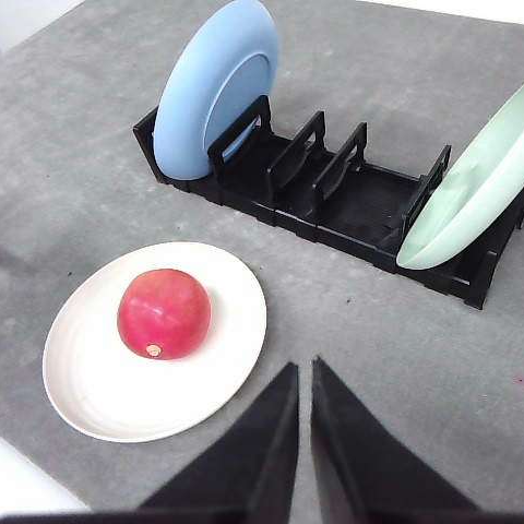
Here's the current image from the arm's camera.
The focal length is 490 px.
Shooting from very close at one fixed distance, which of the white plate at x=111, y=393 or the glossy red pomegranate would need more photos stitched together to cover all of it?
the white plate
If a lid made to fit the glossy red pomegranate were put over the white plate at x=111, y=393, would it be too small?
yes
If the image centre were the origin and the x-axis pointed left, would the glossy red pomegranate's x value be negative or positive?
positive
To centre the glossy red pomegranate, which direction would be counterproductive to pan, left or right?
right
